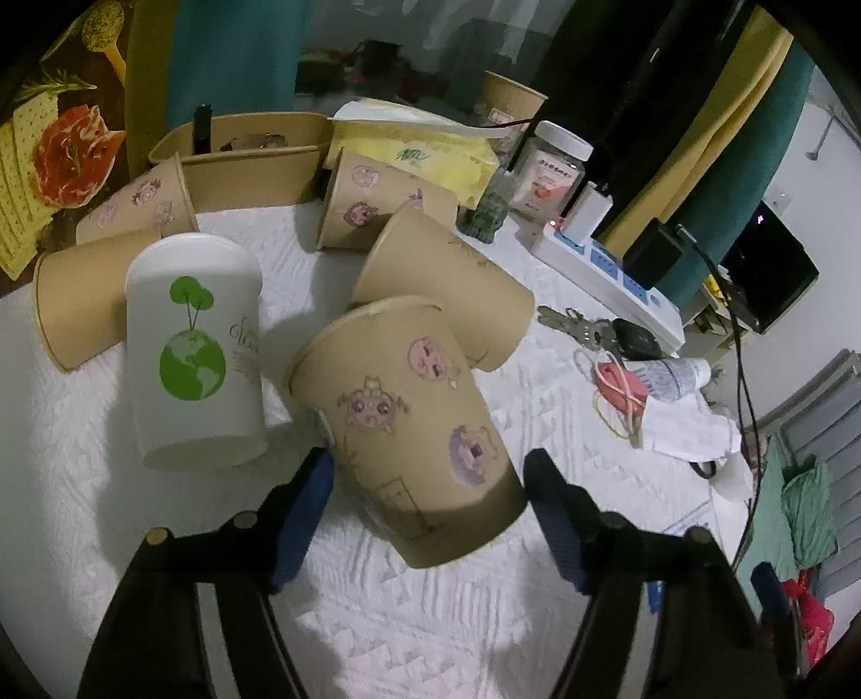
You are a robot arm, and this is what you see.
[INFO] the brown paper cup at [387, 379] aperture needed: 2.1 inches.
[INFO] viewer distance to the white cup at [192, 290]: 3.8 inches.
